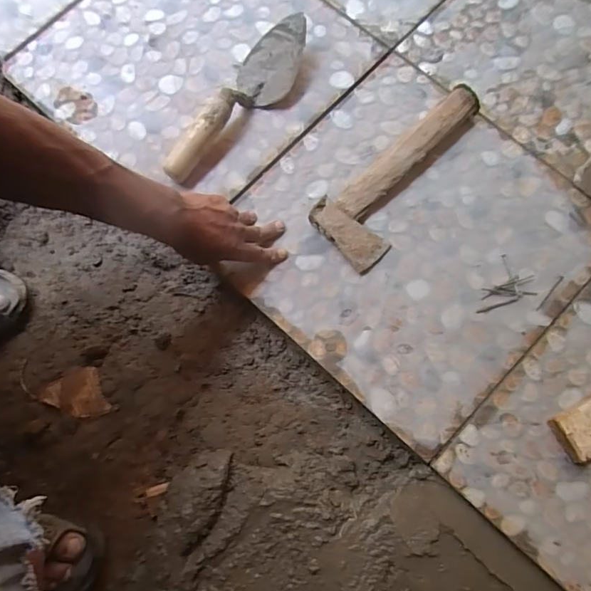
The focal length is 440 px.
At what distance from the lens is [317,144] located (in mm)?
630

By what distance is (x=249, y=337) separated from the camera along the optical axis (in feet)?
1.857

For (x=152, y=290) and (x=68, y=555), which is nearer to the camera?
(x=68, y=555)

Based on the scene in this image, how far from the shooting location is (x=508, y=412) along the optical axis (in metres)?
0.505

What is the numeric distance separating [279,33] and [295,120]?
0.374ft

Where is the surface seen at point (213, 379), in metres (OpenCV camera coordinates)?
(-0.106, 0.110, 0.554)

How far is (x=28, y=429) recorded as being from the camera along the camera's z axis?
0.530m

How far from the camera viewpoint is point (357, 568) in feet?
1.481

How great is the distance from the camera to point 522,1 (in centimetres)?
70.5

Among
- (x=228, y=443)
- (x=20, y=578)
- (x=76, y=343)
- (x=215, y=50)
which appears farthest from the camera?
(x=215, y=50)

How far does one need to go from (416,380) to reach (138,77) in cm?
56.7

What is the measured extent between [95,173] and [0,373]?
1.142 feet

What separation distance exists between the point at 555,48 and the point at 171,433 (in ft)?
2.432

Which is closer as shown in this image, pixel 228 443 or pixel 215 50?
pixel 228 443

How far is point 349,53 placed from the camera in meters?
0.678

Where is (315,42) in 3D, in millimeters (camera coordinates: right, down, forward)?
(28, -352, 687)

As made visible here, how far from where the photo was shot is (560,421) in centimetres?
47.5

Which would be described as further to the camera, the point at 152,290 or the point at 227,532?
the point at 152,290

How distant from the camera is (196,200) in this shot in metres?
0.488

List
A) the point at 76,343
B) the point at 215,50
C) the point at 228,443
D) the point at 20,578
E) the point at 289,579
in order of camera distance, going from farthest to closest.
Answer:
the point at 215,50, the point at 76,343, the point at 228,443, the point at 289,579, the point at 20,578

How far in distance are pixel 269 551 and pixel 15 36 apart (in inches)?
31.42

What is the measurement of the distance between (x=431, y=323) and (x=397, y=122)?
0.283 meters

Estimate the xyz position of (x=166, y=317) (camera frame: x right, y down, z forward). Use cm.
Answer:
(-16.9, 3.3, 57.9)
